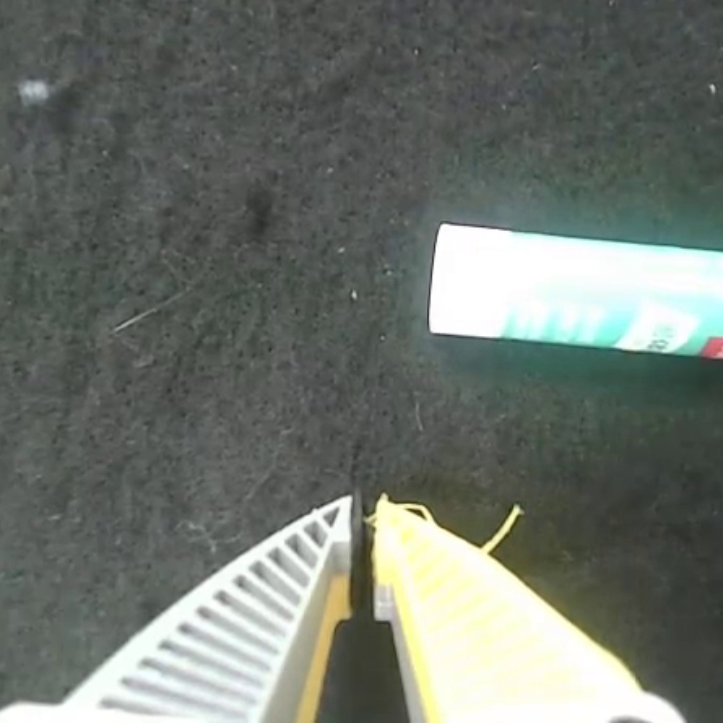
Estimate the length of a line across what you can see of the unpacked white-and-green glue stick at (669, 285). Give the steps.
True size ≈ 1.7 cm
Edge pixels: (663, 353), (673, 248)
Size in the image = √((673 - 663)² + (353 - 248)²) = 105 px
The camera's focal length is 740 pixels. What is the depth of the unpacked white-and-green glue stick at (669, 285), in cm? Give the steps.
Distance from the camera = focal length · true size / size in the image = 740 · 1.7 / 105 = 12.0 cm
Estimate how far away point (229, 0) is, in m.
0.143
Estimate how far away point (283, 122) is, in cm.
14.0
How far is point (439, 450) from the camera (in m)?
0.130
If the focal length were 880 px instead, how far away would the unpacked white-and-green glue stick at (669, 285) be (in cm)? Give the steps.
Distance from the camera = focal length · true size / size in the image = 880 · 1.7 / 105 = 14.2 cm
